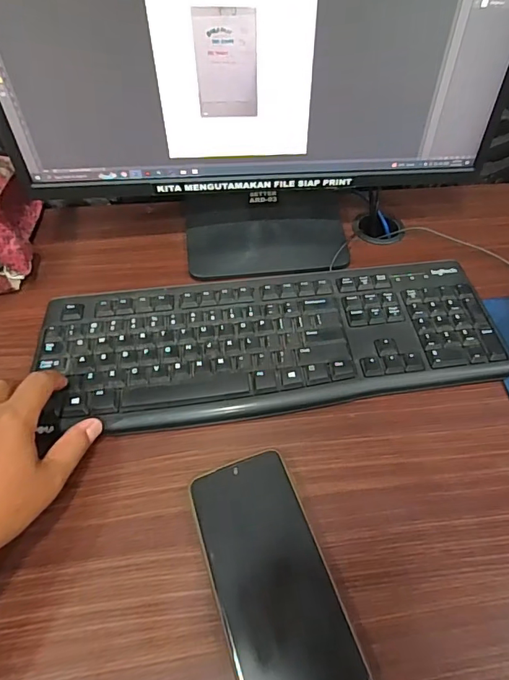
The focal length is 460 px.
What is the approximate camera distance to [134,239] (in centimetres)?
56.2

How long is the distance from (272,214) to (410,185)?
23.2 centimetres

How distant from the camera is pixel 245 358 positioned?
0.428 metres

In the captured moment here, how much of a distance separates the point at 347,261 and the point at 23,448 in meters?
0.366

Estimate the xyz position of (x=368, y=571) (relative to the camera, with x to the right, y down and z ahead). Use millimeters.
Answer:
(82, 162, 343)

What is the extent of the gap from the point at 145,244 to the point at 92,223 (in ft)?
0.260

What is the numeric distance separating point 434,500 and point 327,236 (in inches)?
12.21

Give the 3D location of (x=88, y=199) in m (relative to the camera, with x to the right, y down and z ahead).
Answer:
(-0.225, -0.195, 0.628)

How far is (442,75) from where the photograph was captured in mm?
409

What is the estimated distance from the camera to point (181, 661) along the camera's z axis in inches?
12.66

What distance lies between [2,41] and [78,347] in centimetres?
26.7

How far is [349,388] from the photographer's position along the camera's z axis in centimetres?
41.5

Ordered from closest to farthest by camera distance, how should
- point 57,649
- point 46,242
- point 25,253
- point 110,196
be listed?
point 57,649, point 25,253, point 46,242, point 110,196

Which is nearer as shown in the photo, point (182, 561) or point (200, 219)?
point (182, 561)

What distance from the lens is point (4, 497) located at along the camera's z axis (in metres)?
0.316

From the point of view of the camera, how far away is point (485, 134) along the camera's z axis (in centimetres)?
45.8

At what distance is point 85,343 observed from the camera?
445 mm

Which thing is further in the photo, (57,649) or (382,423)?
(382,423)

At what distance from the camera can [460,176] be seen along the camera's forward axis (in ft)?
2.133

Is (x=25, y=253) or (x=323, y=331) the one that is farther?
(x=25, y=253)

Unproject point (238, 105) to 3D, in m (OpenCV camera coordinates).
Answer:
(-0.015, -0.228, 0.422)

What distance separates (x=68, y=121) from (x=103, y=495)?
33.6 cm

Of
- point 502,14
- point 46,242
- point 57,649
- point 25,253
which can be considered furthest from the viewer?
point 46,242
